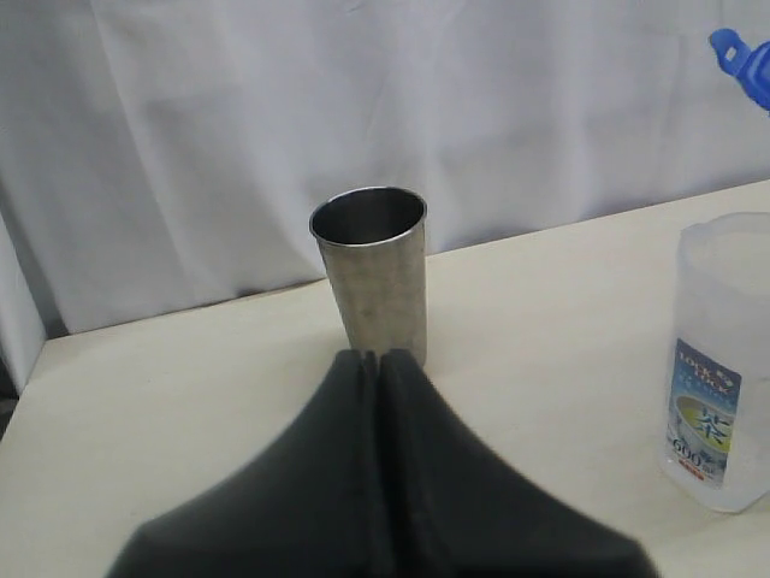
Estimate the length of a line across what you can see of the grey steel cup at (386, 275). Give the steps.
True size ≈ 7.5 cm
Edges: (327, 275), (424, 275)
Apparent size = 424 − 327 = 97 px
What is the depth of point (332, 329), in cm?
58.0
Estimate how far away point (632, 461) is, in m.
0.41
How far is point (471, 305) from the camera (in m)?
0.58
